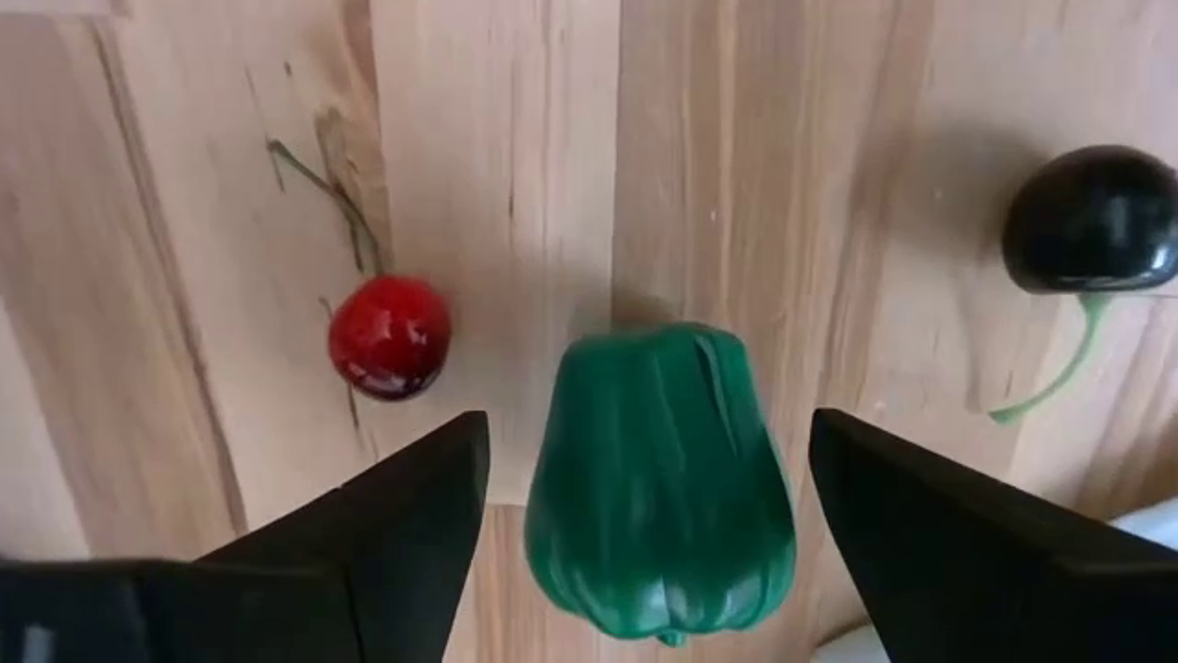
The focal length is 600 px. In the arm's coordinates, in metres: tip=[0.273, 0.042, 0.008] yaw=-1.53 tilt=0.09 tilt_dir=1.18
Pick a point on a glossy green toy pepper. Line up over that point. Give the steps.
Glossy green toy pepper: at (658, 483)
Going straight down, the gripper lands at: (658, 434)
Gap right in the picture ≈ 0.000 m
Gap up in the picture ≈ 0.003 m
Picture right, in the arm's axes = (cos(yaw), sin(yaw)) = (cos(-1.53), sin(-1.53)) = (0.041, -0.999)
Picture up, in the arm's axes = (-sin(yaw), cos(yaw)) = (0.999, 0.041)
Move = gap right · picture right + gap up · picture up = 0.000 · (0.041, -0.999) + 0.003 · (0.999, 0.041) = (0.003, 0.000) m
Target = tip + move = (0.273, 0.042) + (0.003, 0.000) = (0.276, 0.042) m
Distance to move = √(0.003² + 0.000²) = 0.003 m
Lined up to begin with (within 0.02 m)? 0.003 < 0.02, so yes
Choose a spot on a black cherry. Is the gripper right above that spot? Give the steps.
Black cherry: at (1090, 218)
Going straight down, the gripper lands at: (658, 434)
Gap right in the picture ≈ 0.068 m
Gap up in the picture ≈ 0.040 m
Picture right, in the arm's axes = (cos(yaw), sin(yaw)) = (cos(-1.53), sin(-1.53)) = (0.041, -0.999)
Picture up, in the arm's axes = (-sin(yaw), cos(yaw)) = (0.999, 0.041)
Move = gap right · picture right + gap up · picture up = 0.068 · (0.041, -0.999) + 0.040 · (0.999, 0.041) = (0.043, -0.066) m
Target = tip + move = (0.273, 0.042) + (0.043, -0.066) = (0.316, -0.024) m
Distance to move = √(0.043² + (-0.066)²) = 0.079 m
Lined up (within 0.02 m)? 0.079 ≥ 0.02, so no
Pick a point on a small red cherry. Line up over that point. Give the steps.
Small red cherry: at (392, 336)
Going straight down, the gripper lands at: (658, 434)
Gap right in the picture ≈ -0.048 m
Gap up in the picture ≈ 0.018 m
Picture right, in the arm's axes = (cos(yaw), sin(yaw)) = (cos(-1.53), sin(-1.53)) = (0.041, -0.999)
Picture up, in the arm's axes = (-sin(yaw), cos(yaw)) = (0.999, 0.041)
Move = gap right · picture right + gap up · picture up = -0.048 · (0.041, -0.999) + 0.018 · (0.999, 0.041) = (0.016, 0.049) m
Target = tip + move = (0.273, 0.042) + (0.016, 0.049) = (0.289, 0.091) m
Distance to move = √(0.016² + 0.049²) = 0.052 m
Lined up to begin with (within 0.02 m)? 0.052 ≥ 0.02, so no
